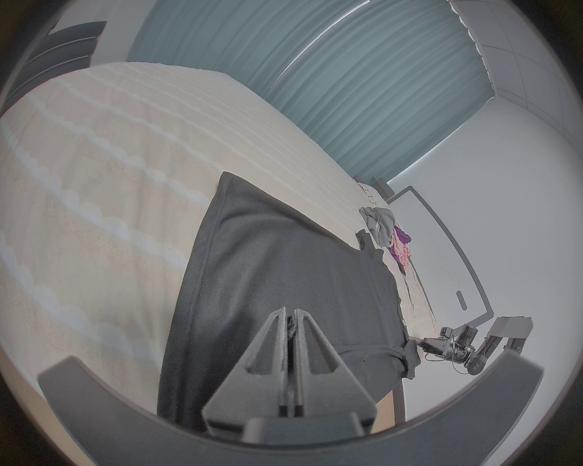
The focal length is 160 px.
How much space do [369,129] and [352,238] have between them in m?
1.582

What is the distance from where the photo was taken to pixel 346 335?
0.645 ft

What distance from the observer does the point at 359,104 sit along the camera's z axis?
1171 millimetres

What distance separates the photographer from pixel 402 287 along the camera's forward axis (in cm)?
60.6

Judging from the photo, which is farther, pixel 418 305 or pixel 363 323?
pixel 418 305

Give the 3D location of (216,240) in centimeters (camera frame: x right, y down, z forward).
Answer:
(-7.4, 0.7, 14.9)

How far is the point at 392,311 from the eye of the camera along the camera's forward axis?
0.372 meters

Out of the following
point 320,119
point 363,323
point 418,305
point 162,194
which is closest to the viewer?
point 162,194

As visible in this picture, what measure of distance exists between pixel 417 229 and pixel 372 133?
1101 millimetres

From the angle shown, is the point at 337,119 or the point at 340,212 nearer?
the point at 340,212

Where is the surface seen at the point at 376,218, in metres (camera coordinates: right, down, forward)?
(0.407, -0.069, 0.696)

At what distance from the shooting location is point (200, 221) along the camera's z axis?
0.150m

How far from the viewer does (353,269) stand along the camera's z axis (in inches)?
13.15

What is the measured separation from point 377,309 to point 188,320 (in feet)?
1.196

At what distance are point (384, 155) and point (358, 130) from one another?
1.589 feet

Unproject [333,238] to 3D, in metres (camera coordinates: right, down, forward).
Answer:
(0.092, 0.013, 0.336)

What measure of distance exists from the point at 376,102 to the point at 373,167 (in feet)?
2.499

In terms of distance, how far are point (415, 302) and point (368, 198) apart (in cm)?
96.1

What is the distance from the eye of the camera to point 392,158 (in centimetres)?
162.5

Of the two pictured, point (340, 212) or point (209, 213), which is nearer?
point (209, 213)

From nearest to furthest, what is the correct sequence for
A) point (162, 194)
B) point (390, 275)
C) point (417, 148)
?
point (162, 194) < point (390, 275) < point (417, 148)

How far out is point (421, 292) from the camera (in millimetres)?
971

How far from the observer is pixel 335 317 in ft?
0.669
